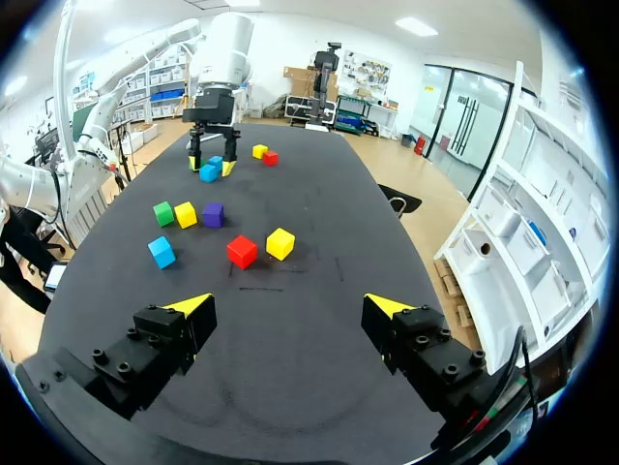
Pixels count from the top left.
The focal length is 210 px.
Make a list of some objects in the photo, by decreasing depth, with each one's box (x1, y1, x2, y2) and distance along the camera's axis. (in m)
- black chair: [378, 184, 422, 218], 0.993 m
- yellow cube: [252, 144, 269, 160], 0.546 m
- red cube: [262, 151, 279, 167], 0.521 m
- blue cube: [199, 164, 219, 183], 0.425 m
- purple cube: [202, 202, 224, 228], 0.317 m
- yellow cube: [174, 202, 197, 229], 0.311 m
- green cube: [153, 202, 174, 227], 0.302 m
- yellow cube: [266, 228, 295, 261], 0.290 m
- red cube: [227, 235, 258, 269], 0.269 m
- blue cube: [148, 236, 176, 269], 0.241 m

